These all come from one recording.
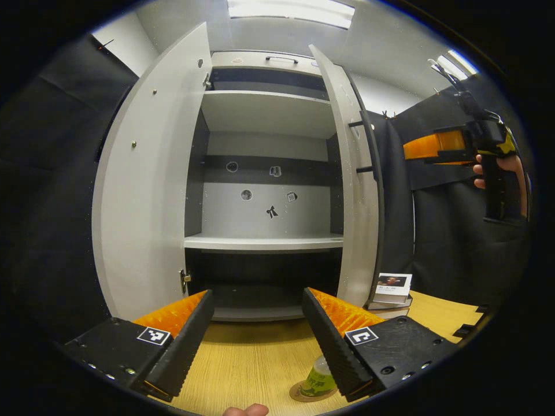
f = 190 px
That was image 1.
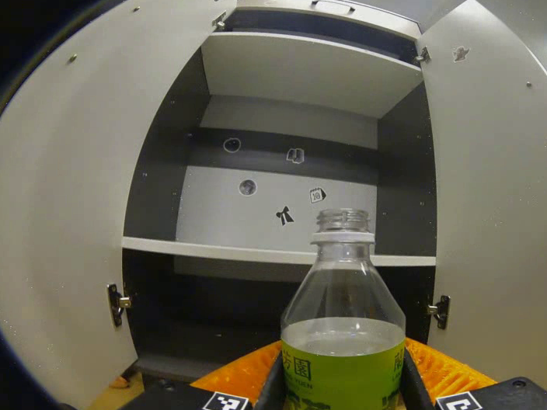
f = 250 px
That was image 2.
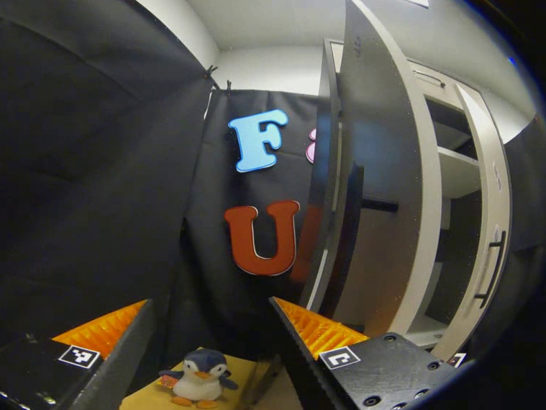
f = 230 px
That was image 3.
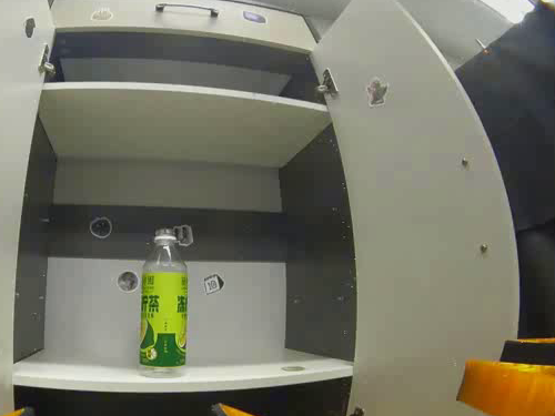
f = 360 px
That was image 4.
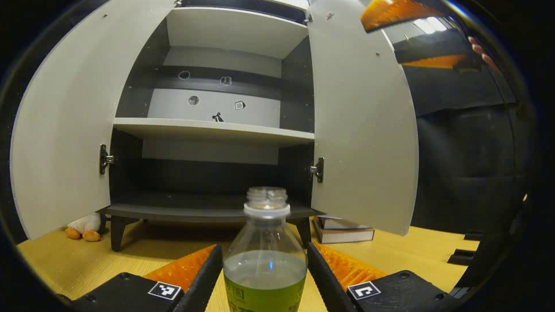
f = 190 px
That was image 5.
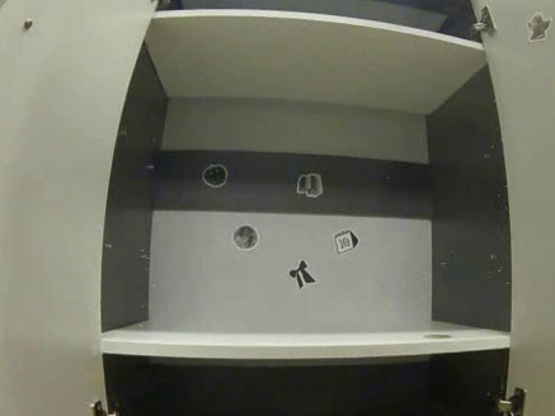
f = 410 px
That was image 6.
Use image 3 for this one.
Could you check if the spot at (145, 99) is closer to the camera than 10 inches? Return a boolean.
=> false
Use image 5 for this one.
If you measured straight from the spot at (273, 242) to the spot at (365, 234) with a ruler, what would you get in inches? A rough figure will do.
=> 19 inches
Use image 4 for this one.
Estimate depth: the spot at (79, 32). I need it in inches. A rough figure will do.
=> 19 inches
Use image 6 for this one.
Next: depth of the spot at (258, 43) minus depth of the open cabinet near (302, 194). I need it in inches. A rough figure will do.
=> -6 inches
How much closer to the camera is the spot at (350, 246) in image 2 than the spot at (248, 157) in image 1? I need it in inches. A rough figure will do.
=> 21 inches
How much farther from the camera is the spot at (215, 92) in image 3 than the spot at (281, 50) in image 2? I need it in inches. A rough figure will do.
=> 30 inches
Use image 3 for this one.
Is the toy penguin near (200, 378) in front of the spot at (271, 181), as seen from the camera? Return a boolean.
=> true
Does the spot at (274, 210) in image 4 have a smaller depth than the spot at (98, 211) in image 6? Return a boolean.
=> false
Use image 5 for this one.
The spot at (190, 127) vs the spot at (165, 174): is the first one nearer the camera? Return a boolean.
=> true
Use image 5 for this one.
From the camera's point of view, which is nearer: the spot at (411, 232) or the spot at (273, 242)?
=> the spot at (273, 242)
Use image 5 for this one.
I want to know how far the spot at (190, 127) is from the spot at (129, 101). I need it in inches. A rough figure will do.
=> 8 inches
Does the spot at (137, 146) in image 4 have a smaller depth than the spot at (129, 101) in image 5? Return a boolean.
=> false
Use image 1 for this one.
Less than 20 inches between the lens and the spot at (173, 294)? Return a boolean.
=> true
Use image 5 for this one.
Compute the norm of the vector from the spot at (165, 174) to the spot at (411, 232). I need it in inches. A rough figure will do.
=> 35 inches
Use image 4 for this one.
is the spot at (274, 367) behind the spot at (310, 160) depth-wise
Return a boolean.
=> false
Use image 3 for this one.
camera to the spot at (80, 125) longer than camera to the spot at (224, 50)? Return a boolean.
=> false
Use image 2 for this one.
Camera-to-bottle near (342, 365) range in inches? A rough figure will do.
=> 3 inches
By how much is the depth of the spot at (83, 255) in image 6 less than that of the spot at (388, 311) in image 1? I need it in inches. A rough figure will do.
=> 4 inches
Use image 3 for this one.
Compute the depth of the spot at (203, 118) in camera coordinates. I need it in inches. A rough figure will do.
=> 42 inches
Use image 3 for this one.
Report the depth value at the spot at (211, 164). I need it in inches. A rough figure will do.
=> 40 inches
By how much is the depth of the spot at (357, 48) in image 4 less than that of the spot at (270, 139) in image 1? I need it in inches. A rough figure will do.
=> 6 inches
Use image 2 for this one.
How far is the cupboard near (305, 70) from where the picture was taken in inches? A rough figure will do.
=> 19 inches
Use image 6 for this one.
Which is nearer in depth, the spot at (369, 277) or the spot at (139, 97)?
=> the spot at (139, 97)
